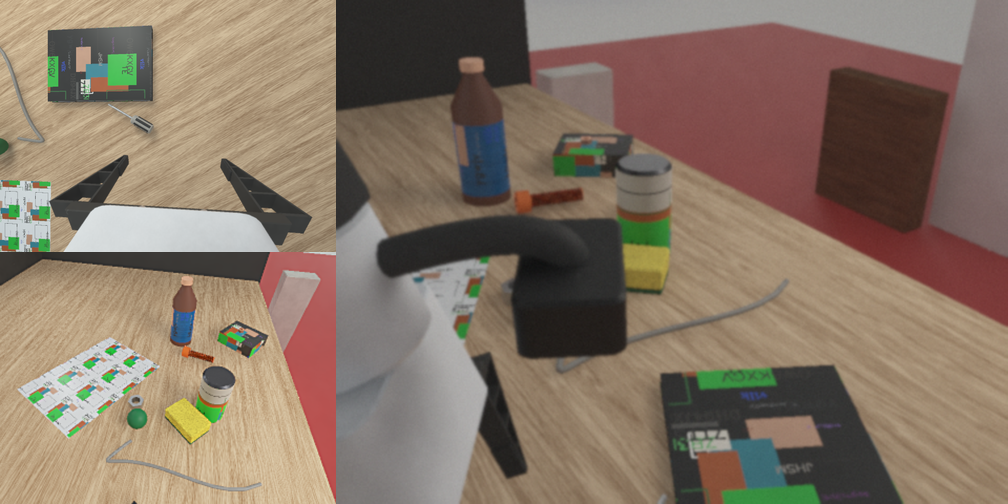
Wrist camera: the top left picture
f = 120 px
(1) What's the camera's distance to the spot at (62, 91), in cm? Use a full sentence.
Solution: Measured from the camera, the spot at (62, 91) is 26.9 cm away.
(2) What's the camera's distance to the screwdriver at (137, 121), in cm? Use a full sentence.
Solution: Measured from the camera, the screwdriver at (137, 121) is 24.9 cm away.
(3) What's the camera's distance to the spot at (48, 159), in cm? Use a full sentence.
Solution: Measured from the camera, the spot at (48, 159) is 28.2 cm away.
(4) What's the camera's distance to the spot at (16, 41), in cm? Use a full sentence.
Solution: Measured from the camera, the spot at (16, 41) is 28.7 cm away.
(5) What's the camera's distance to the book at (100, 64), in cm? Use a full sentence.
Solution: Measured from the camera, the book at (100, 64) is 26.5 cm away.
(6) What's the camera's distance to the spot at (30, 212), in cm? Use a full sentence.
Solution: Measured from the camera, the spot at (30, 212) is 28.4 cm away.
